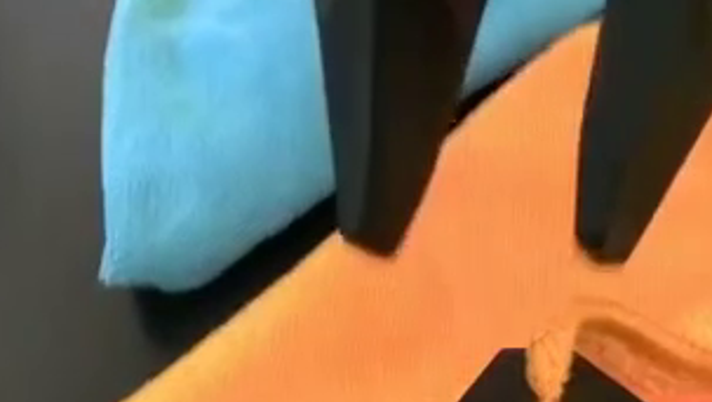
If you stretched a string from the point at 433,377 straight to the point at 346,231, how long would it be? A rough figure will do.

roughly 3 in

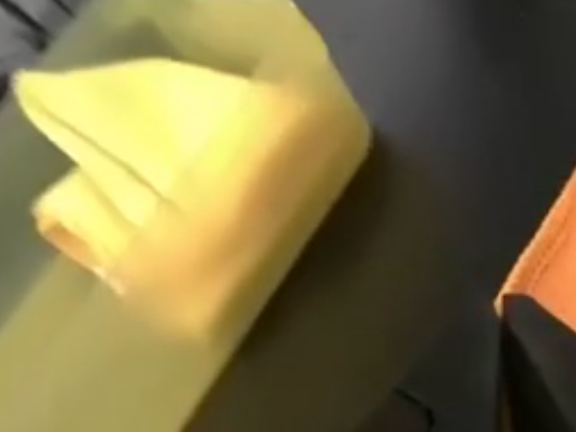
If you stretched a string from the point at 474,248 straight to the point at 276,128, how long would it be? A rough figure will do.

roughly 3 in

